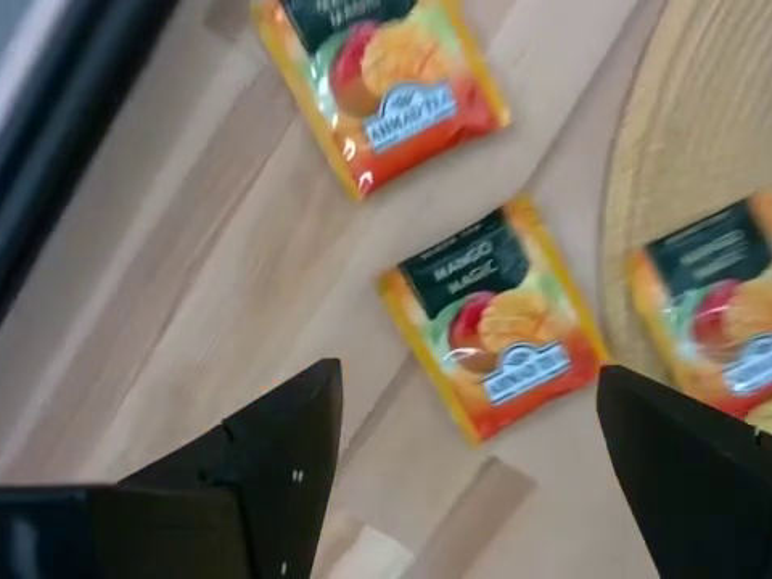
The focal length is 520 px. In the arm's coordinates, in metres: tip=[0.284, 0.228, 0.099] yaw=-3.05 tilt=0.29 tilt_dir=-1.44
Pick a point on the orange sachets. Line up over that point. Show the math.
Orange sachets: pixel (492, 314)
Spot straight below the gripper: (461, 332)
Offset right in the picture ≈ 0.012 m
Offset up in the picture ≈ 0.007 m
Picture right, in the arm's axes = (cos(yaw), sin(yaw)) = (cos(-3.05), sin(-3.05)) = (-0.996, -0.091)
Picture up, in the arm's axes = (-sin(yaw), cos(yaw)) = (0.091, -0.996)
Move = offset right * picture right + offset up * picture up = 0.012 * (-0.996, -0.091) + 0.007 * (0.091, -0.996) = (-0.011, -0.008) m
Target = tip + move = (0.284, 0.228) + (-0.011, -0.008) = (0.273, 0.220) m
Length of the move = sqrt((-0.011)^2 + (-0.008)^2) = 0.014 m
Lined up before the move (within 0.02 m)? 0.014 < 0.02, so yes
